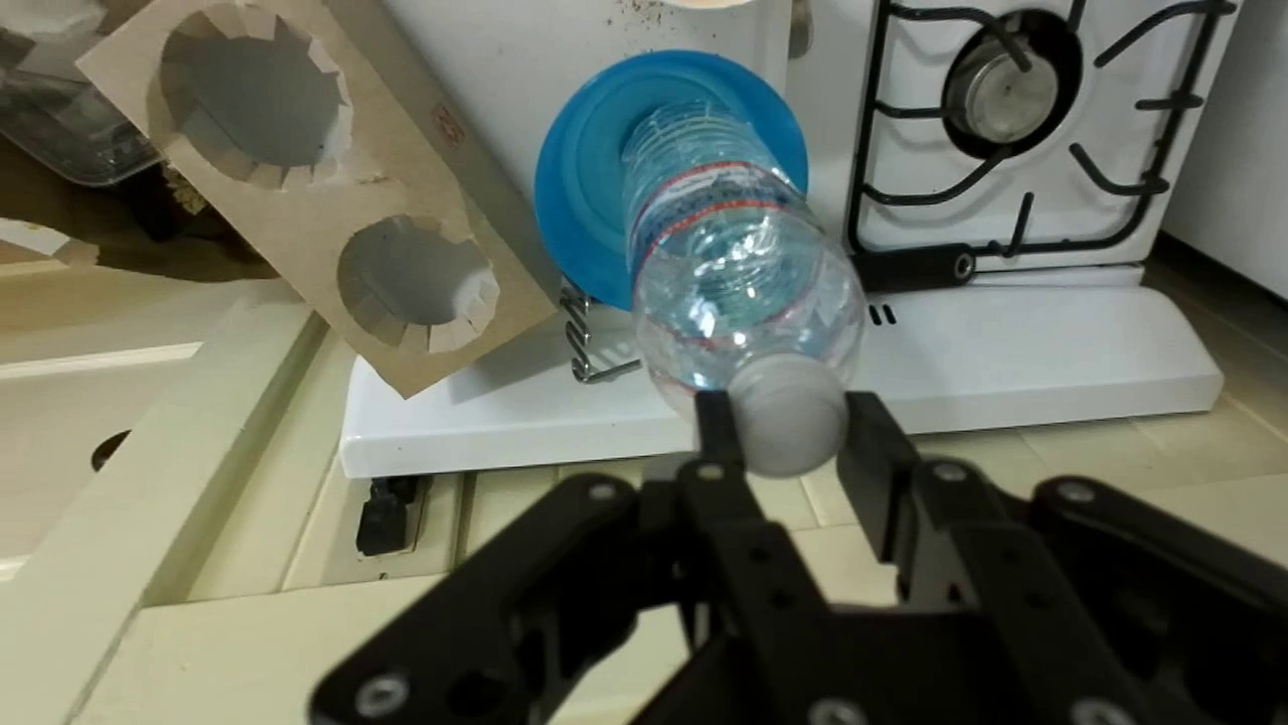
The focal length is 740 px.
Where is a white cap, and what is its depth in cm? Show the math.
Pixel: (785, 391)
Opposite edges: (778, 355), (805, 473)
Span in the image = sqrt((805 - 778)**2 + (473 - 355)**2) = 121 px
Real span ~ 2.6 cm
Distance from the camera = focal length * real span / span in the image = 740 * 2.6 / 121 = 15.9 cm
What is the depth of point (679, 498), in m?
0.121
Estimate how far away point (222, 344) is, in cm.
67.0
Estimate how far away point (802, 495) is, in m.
0.481
